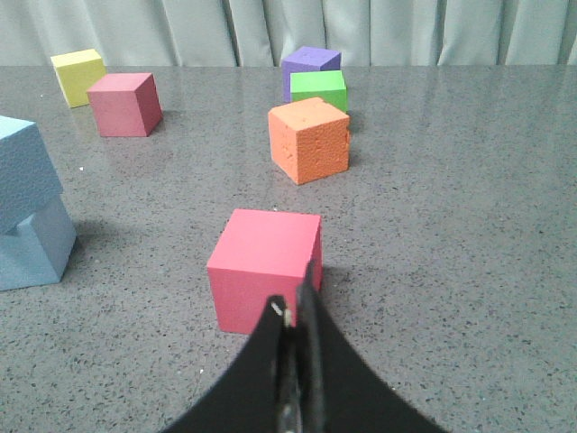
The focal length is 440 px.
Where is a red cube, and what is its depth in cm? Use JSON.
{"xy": [124, 104], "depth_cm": 52.9}
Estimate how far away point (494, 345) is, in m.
0.282
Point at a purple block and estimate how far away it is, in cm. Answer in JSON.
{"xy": [309, 59], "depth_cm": 58.2}
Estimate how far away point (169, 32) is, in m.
0.748
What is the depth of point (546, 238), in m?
0.360
